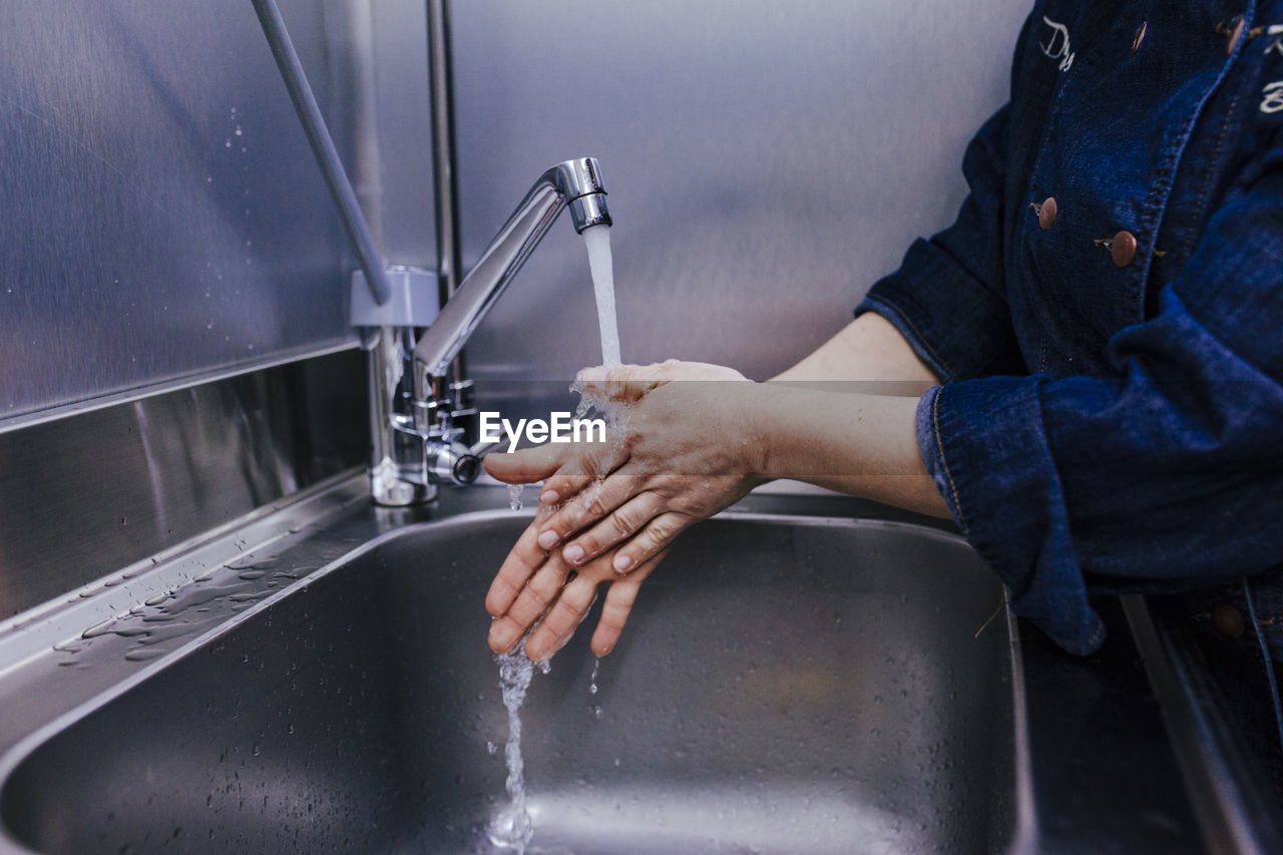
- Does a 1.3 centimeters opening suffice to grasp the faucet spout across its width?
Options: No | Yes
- No
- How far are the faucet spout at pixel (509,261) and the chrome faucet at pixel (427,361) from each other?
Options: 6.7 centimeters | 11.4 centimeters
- 11.4 centimeters
